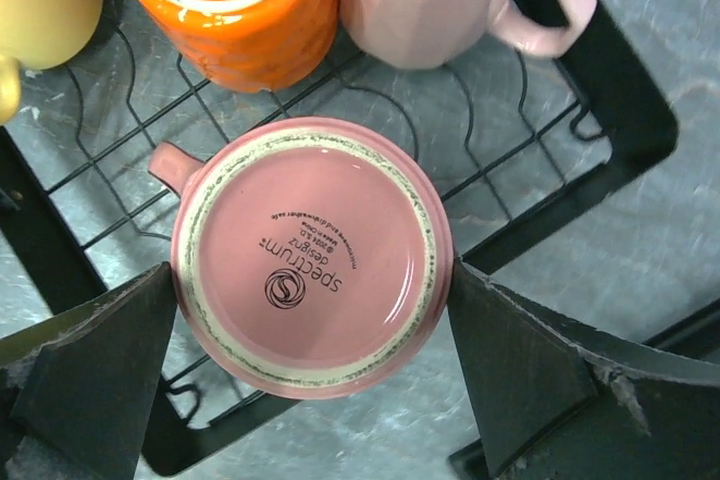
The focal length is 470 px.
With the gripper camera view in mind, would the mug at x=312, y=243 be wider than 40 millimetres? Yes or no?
Yes.
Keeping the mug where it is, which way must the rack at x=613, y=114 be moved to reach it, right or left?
Left.
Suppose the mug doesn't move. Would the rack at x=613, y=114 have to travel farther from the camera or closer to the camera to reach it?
Closer.
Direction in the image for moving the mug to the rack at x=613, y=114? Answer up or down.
Up.
